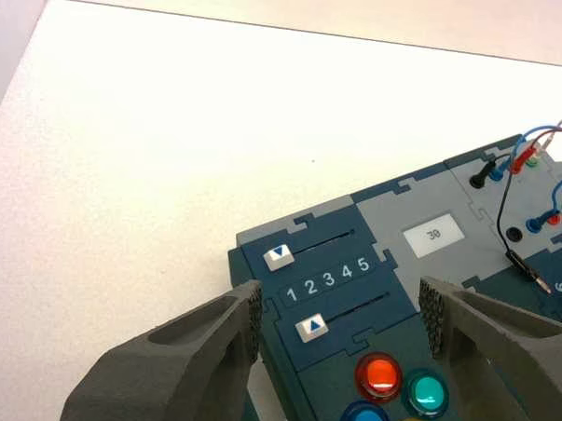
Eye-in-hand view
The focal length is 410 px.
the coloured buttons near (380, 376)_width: 0.031 metres.
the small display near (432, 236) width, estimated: 0.025 metres.
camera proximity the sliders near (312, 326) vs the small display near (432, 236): The sliders.
